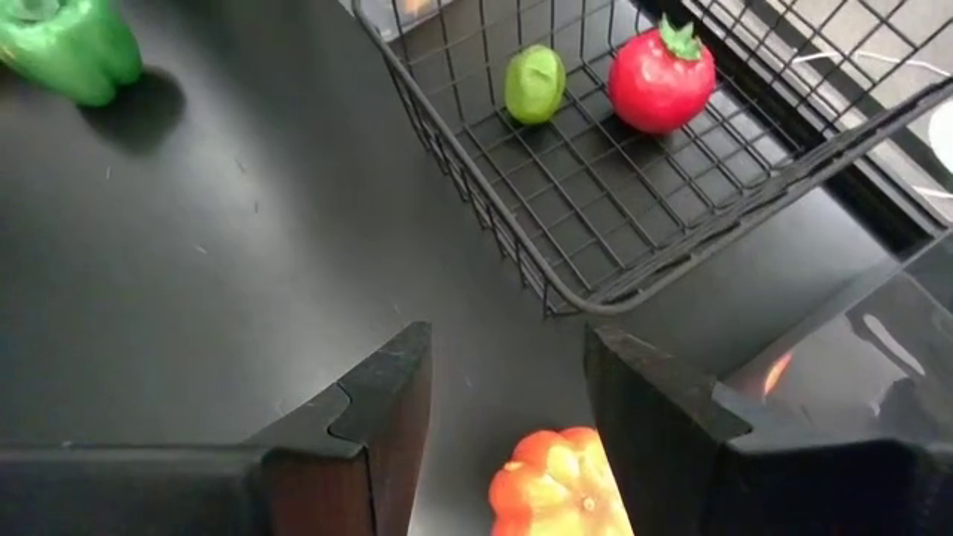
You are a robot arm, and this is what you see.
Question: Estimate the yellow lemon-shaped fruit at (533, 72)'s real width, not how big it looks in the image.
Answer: Approximately 4 cm.

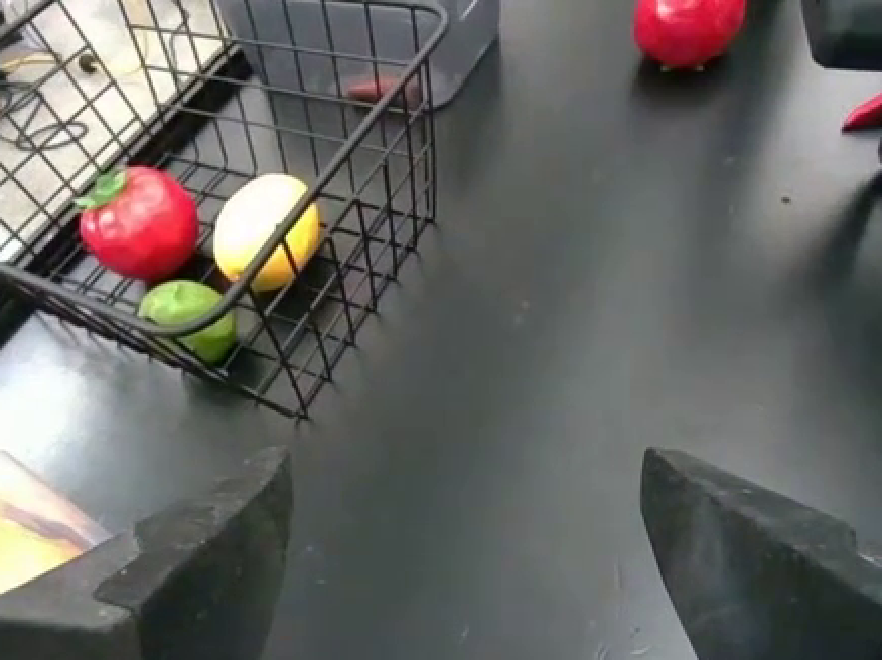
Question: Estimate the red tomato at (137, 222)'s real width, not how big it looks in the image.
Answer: Approximately 7 cm.

